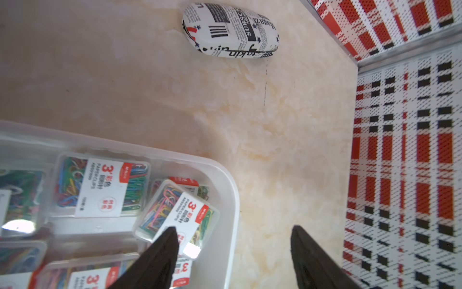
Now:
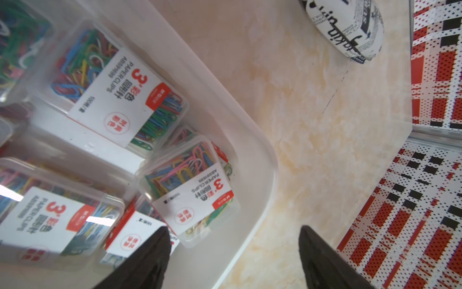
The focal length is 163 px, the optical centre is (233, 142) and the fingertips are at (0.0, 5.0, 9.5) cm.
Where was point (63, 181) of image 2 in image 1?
[90, 260]
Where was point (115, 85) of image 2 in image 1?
[95, 182]
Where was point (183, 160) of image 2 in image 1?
[160, 203]
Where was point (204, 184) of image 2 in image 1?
[181, 211]
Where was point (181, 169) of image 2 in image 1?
[162, 209]
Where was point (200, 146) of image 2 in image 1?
[168, 187]
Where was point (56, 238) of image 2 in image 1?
out of view
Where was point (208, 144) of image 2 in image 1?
[171, 184]
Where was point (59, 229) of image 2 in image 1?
out of view
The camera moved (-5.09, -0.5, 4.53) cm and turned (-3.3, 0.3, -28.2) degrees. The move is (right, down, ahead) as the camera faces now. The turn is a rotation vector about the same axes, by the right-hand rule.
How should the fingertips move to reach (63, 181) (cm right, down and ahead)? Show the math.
In image 1: (90, 260)
Lens distortion: small, but non-square pixels can throw off triangulation
Depth by eye ≈ 10.0 cm
Right of the camera ≈ -10.5 cm
Down from the camera ≈ 2.2 cm
From the fingertips = (right, down, depth) - fingertips = (-10.5, 2.2, 10.0) - (0.0, 5.0, 9.5) = (-10.5, -2.8, 0.5) cm
If I closed now, would that point be between the fingertips? no
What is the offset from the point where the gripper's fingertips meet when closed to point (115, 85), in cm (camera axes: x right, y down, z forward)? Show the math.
In image 1: (95, 182)
Lens distortion: small
Corrected for the turn = (95, 182) rotated by (3.3, -0.3, 28.2) degrees = (93, 103)
Parallax in x = 93 - 115 = -22 px
Pixels from centre = 93 - 233 = -140 px
Depth = (focal length · move right - pixels from centre · move ahead) / parallax = (163 · (-5.09) - (-140) · 4.53) / (-22) = (-829.67 - (-634.2)) / (-22) = -195.47 / (-22) = 8.9 cm
Right of the camera = (x - centre x) · depth / focal length = (115 - 233) · 8.9 / 163 = -6.4 cm
Down from the camera = (y - centre y) · depth / focal length = (85 - 142) · 8.9 / 163 = -3.1 cm
From the fingertips = (right, down, depth) - fingertips = (-6.4, -3.1, 8.9) - (0.0, 5.0, 9.5) = (-6.4, -8.1, -0.6) cm
If I closed now, would that point be between the fingertips? no
